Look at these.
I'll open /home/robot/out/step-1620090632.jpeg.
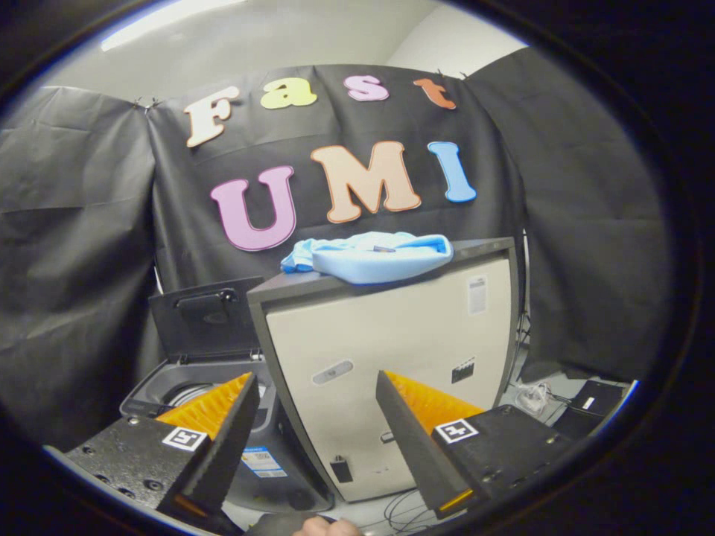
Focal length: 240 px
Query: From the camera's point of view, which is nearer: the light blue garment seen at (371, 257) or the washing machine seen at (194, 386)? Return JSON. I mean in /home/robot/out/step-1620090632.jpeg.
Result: {"result": "light blue garment"}
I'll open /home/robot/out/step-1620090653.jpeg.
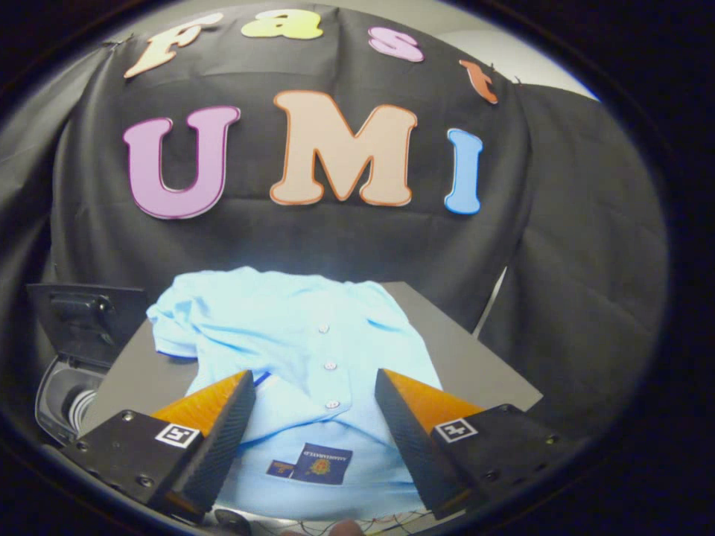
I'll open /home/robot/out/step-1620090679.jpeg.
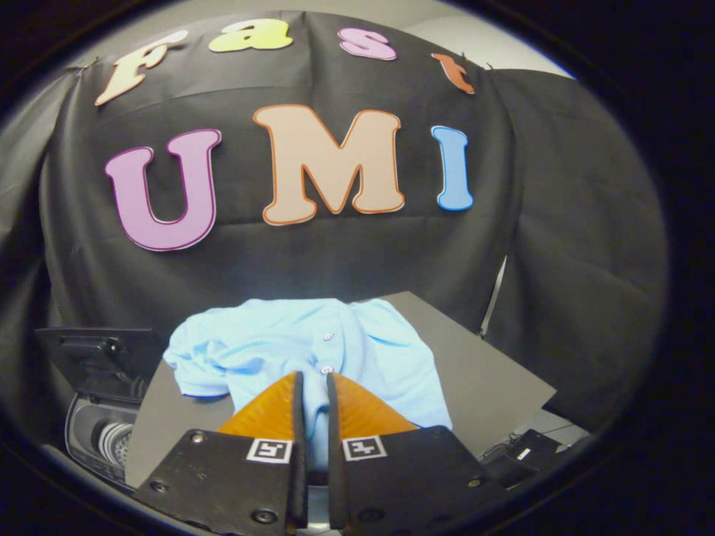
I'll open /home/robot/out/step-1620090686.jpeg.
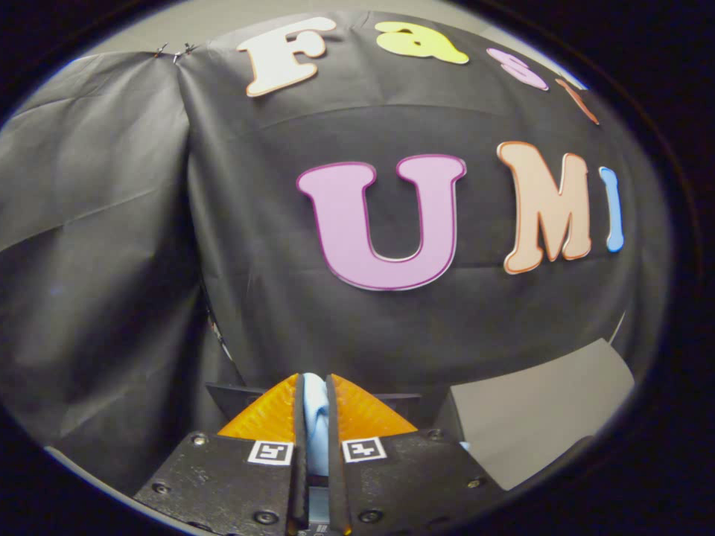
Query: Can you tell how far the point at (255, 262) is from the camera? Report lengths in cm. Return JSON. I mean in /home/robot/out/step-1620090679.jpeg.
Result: {"result_cm": 50.1}
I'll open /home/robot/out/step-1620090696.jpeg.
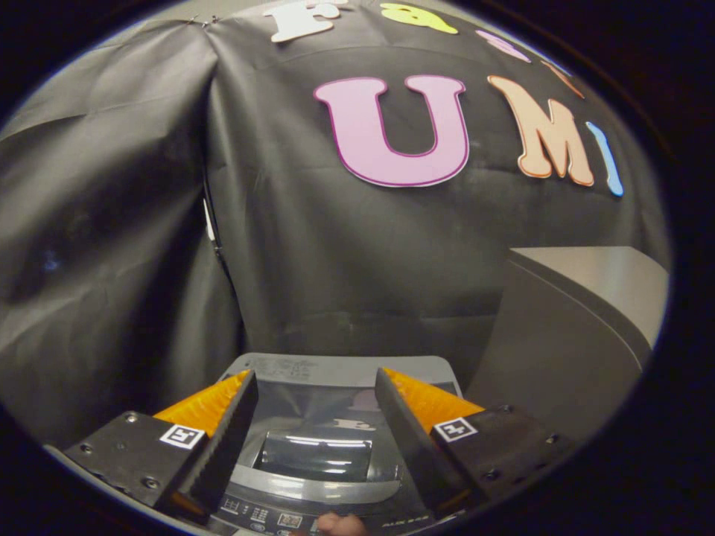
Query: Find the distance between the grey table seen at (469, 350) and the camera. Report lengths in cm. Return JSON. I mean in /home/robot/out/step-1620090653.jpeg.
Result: {"result_cm": 23.8}
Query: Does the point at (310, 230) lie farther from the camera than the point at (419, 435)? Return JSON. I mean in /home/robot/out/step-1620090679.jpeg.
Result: {"result": true}
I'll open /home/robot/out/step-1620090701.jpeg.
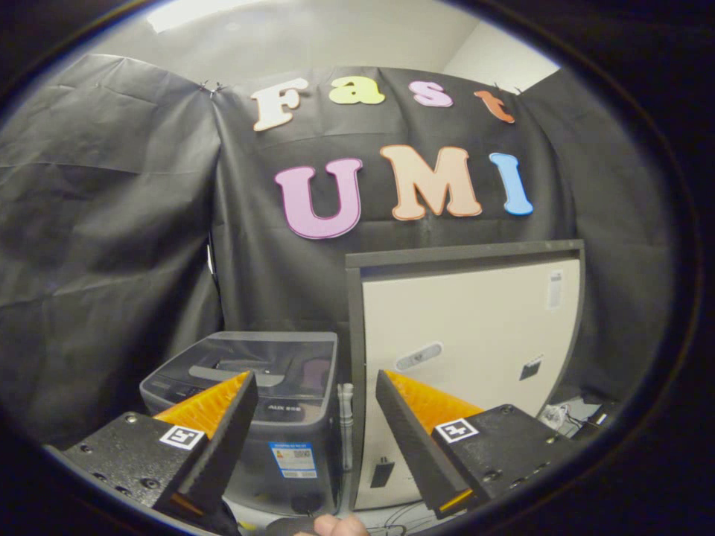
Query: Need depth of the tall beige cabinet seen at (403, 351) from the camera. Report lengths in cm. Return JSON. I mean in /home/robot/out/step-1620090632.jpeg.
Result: {"result_cm": 28.1}
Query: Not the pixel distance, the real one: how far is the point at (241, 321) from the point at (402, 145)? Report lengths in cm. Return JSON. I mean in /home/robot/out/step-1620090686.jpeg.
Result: {"result_cm": 50.7}
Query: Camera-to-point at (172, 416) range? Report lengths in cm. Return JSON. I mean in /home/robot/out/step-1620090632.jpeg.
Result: {"result_cm": 6.4}
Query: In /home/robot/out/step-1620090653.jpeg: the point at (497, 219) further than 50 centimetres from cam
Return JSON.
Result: {"result": true}
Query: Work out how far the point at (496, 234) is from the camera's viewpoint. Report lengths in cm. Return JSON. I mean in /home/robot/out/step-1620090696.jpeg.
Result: {"result_cm": 45.5}
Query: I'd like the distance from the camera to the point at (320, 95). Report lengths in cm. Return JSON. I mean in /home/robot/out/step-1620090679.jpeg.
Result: {"result_cm": 40.1}
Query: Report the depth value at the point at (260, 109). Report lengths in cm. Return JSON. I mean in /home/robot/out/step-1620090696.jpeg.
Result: {"result_cm": 37.9}
